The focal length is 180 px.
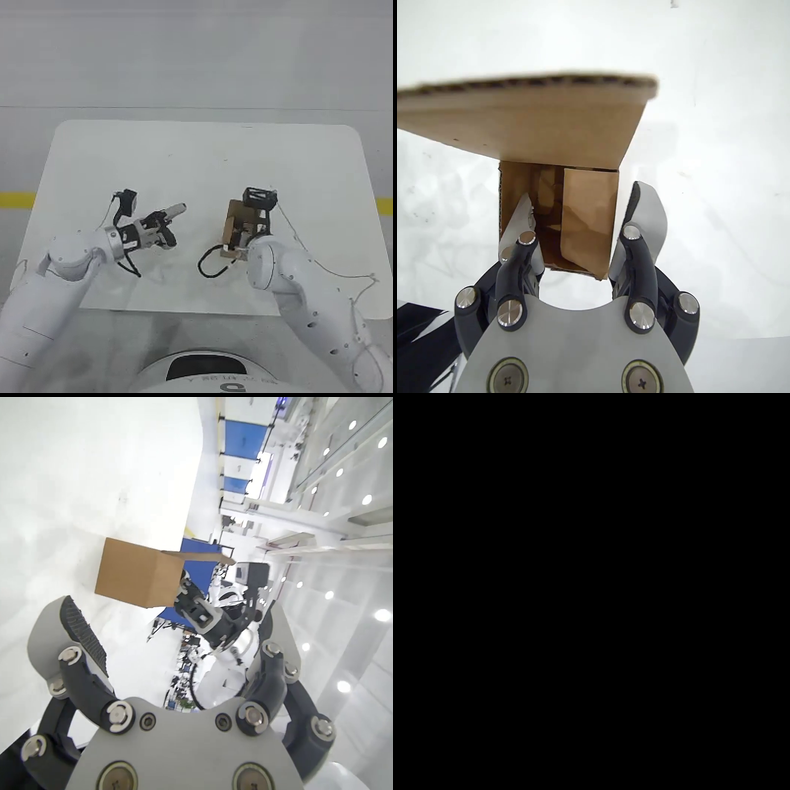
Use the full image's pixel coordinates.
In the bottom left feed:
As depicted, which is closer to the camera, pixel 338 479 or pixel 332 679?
pixel 332 679

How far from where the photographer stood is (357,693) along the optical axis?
169.50 inches

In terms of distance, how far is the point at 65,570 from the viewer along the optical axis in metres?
0.18

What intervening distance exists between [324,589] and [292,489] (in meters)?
3.66

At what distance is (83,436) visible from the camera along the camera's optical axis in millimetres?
155

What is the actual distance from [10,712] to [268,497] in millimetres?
7963

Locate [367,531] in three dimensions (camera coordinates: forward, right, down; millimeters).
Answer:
(5231, 5076, -1840)

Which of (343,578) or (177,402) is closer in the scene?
(177,402)

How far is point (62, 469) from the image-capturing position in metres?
0.14

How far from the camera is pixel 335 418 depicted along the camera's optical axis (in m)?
5.03

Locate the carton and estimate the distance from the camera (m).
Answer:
[132, 579], 0.233 m

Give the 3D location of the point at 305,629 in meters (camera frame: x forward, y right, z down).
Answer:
(6.513, 3.931, 1.309)

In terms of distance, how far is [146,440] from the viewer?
26.1 centimetres

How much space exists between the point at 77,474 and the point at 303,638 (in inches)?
301.44

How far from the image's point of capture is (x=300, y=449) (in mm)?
5875

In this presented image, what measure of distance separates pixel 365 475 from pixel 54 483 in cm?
710.0

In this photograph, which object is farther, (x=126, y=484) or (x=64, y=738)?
(x=126, y=484)

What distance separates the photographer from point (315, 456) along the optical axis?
5.75 meters
